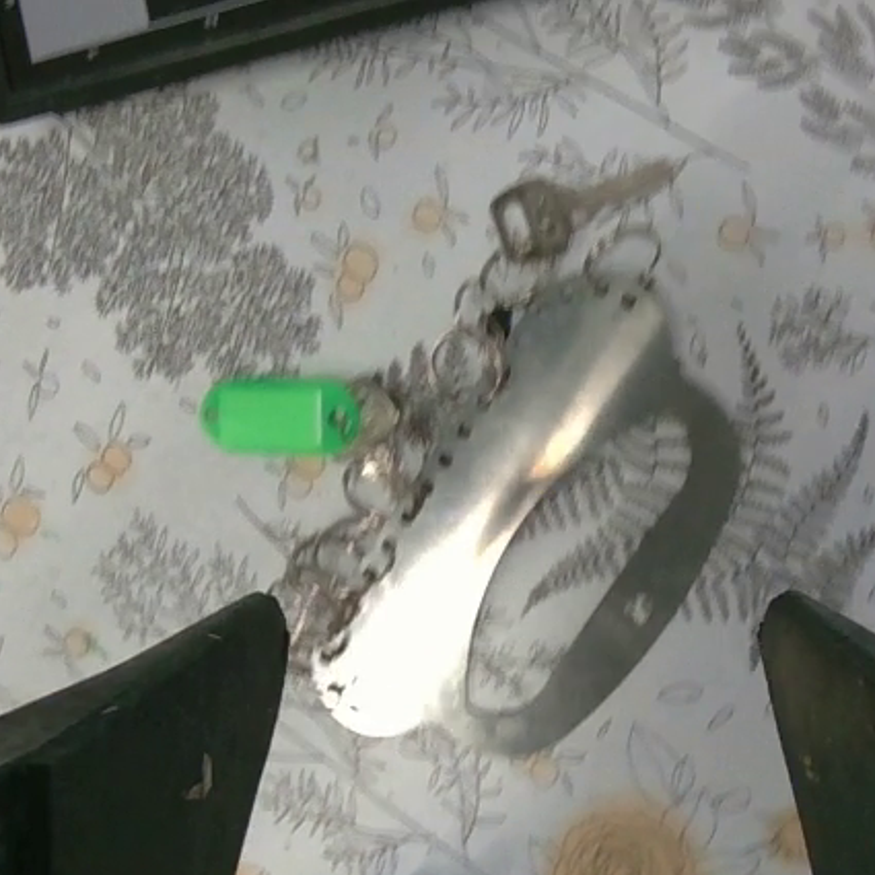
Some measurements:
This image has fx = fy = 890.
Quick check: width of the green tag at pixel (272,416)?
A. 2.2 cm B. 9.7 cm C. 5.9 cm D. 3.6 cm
A
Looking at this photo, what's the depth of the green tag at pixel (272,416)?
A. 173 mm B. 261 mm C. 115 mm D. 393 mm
B
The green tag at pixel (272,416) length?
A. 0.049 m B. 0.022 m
A
